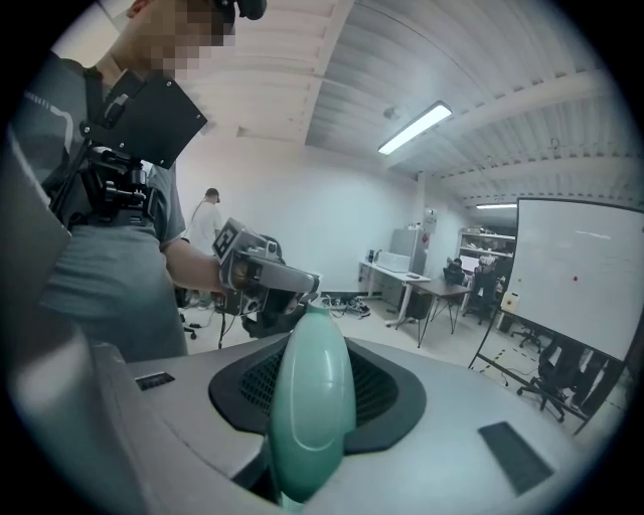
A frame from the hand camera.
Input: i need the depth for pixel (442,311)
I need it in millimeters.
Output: 2826 mm
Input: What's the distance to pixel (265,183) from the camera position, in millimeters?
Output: 2639 mm
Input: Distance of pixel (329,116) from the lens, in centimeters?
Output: 203.4 cm
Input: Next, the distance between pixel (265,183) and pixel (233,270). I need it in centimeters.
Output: 289.7 cm
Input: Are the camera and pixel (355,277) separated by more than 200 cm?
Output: Yep
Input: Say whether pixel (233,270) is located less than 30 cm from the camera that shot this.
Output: Yep
